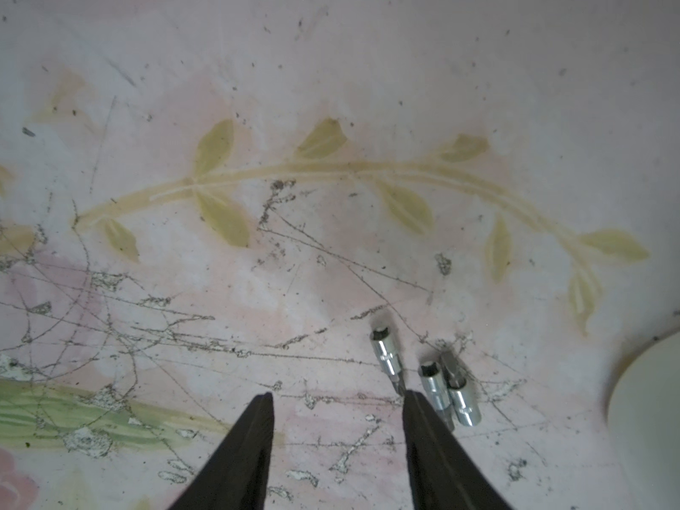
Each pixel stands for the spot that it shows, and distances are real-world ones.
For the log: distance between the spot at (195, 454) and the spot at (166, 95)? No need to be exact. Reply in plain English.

I'd say 17 centimetres.

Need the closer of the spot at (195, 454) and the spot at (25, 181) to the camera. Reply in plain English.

The spot at (25, 181), by the look of it.

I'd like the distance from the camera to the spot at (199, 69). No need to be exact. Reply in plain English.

I'd say 11 centimetres.

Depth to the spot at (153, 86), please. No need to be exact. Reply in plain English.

Close to 11 centimetres.

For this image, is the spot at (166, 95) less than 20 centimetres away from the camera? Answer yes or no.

yes

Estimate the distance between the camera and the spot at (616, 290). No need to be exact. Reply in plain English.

12 centimetres.

